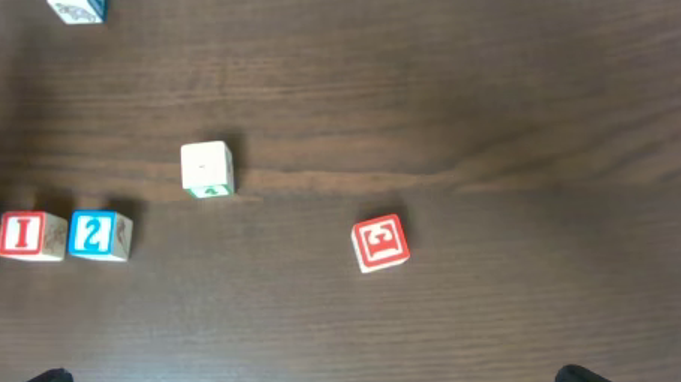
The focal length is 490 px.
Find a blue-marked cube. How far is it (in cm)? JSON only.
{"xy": [99, 235], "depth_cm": 31.9}
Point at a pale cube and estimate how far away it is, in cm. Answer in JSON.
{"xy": [207, 156], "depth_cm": 32.6}
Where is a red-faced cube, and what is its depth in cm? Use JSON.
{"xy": [379, 243], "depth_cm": 31.0}
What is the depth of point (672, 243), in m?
0.331
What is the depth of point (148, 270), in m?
0.344
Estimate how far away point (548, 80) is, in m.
0.357
